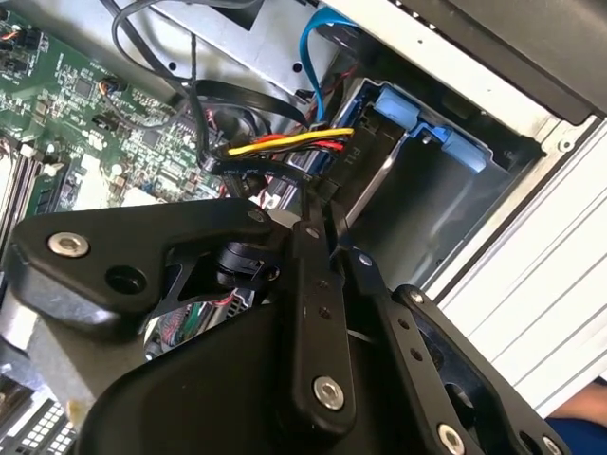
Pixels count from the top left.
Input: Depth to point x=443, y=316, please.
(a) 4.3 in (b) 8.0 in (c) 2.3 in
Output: (a) 4.3 in
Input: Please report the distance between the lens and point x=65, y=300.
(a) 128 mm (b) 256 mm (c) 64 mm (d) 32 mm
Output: (c) 64 mm
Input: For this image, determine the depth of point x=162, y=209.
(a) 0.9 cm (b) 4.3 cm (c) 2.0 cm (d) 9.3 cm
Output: (d) 9.3 cm
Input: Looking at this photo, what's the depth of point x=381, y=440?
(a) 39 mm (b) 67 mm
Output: (b) 67 mm
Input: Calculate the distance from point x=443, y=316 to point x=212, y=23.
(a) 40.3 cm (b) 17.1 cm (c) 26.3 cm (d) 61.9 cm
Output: (b) 17.1 cm
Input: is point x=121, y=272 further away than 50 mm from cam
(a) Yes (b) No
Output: (a) Yes
